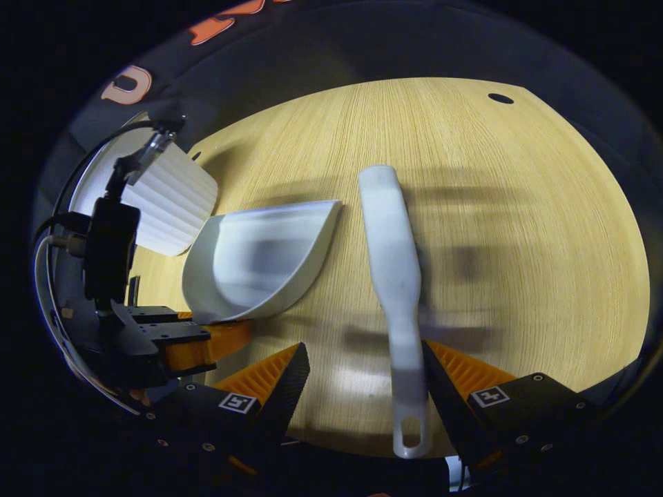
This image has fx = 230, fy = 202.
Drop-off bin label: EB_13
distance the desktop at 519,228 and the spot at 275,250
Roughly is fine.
Approximately 24 centimeters
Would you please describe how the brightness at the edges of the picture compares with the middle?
The edges of the picture are very dark, while the middle is much brighter.
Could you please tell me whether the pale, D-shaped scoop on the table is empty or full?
It looks empty.
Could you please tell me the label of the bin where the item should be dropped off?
The item should go in the bin labelled EB_13.
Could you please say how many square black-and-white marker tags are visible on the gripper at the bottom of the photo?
There are two square marker tags visible on the gripper.
